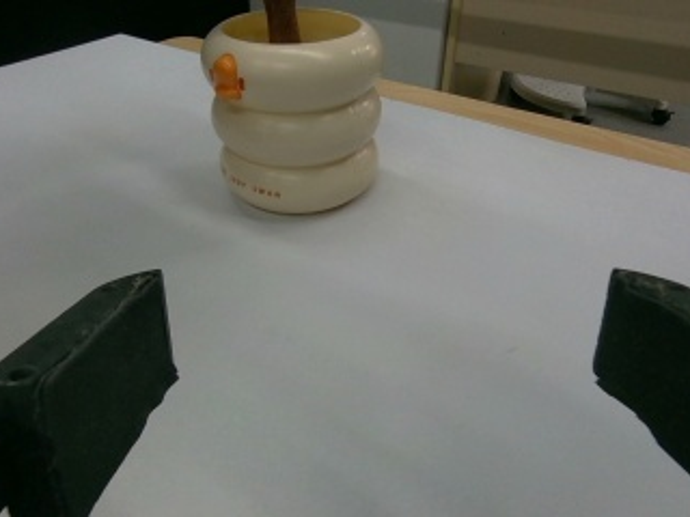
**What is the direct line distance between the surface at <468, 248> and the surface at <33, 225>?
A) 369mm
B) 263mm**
B) 263mm

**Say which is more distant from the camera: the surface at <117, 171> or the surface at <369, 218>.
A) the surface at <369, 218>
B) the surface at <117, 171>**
B) the surface at <117, 171>

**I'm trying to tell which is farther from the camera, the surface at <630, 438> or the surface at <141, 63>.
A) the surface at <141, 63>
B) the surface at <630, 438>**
A) the surface at <141, 63>

